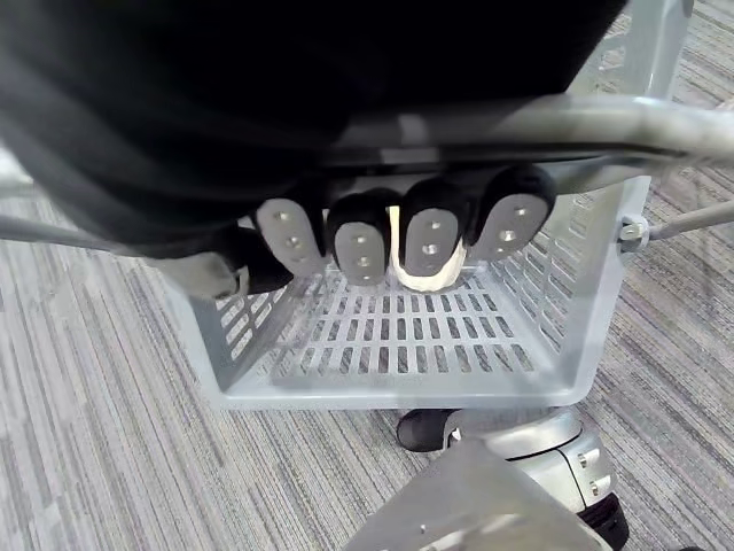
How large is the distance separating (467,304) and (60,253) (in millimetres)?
958

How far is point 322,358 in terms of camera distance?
273 mm

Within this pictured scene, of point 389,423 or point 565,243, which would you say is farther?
point 389,423

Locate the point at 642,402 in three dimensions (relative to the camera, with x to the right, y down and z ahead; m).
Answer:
(0.400, 0.159, 0.481)

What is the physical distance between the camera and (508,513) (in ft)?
0.513

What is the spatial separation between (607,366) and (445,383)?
39.6cm

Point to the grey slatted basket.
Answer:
(401,338)

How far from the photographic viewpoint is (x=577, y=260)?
219 mm

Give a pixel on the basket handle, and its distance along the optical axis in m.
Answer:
[596, 115], 0.060 m

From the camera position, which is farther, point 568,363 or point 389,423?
point 389,423

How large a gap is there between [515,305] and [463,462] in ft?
0.432

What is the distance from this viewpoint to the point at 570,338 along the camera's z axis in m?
0.240

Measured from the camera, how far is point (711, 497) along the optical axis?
1.453 ft

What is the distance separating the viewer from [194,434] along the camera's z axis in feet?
2.017

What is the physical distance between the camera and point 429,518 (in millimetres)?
173

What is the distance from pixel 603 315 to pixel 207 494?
0.637m

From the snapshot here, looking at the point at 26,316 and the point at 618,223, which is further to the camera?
the point at 26,316

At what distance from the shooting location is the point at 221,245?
8.7 cm

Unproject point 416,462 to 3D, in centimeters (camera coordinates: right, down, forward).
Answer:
(9.3, 27.4, 54.6)
